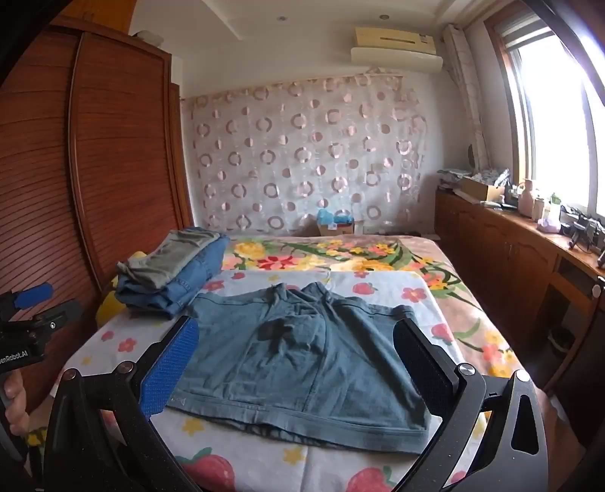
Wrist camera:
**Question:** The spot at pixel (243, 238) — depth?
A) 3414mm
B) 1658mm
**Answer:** B

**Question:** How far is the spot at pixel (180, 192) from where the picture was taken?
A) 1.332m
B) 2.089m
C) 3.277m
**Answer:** A

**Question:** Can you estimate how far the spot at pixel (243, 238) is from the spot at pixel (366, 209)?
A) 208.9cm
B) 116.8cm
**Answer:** B

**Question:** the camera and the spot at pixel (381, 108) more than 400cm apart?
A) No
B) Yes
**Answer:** A

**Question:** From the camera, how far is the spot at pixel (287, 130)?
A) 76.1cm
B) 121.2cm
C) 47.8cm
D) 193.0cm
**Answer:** D

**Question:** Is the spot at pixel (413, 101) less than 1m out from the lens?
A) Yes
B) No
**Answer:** B

